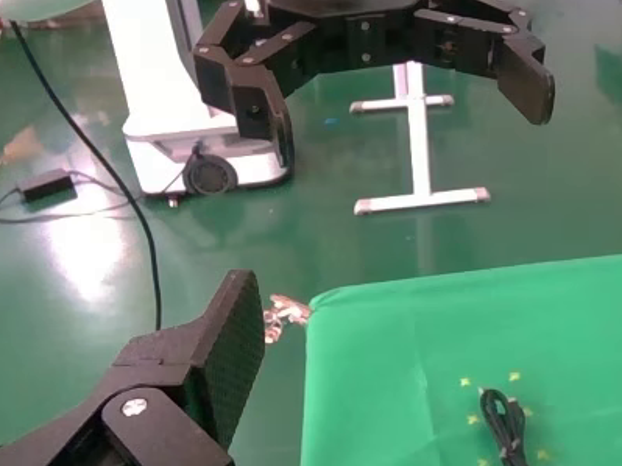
1. Of the surface at (x=106, y=407) and the surface at (x=605, y=395), is the latter farther from the camera?
(A) No
(B) Yes
B
2. What's the range from the camera to the surface at (x=323, y=342)?
(A) 888 mm
(B) 530 mm
A
3. Depth-wise, the surface at (x=551, y=370) or the surface at (x=485, y=292): which comes first?
(A) the surface at (x=485, y=292)
(B) the surface at (x=551, y=370)
B
4. distance camera the surface at (x=524, y=338)
(A) 842 mm
(B) 1672 mm
(C) 3323 mm
A
5. More than 1000 mm between the camera and the surface at (x=424, y=382)?
(A) Yes
(B) No
B
6. The surface at (x=106, y=407) to the surface at (x=424, y=382), how far?
(A) 1515 mm
(B) 731 mm
(C) 3141 mm
B
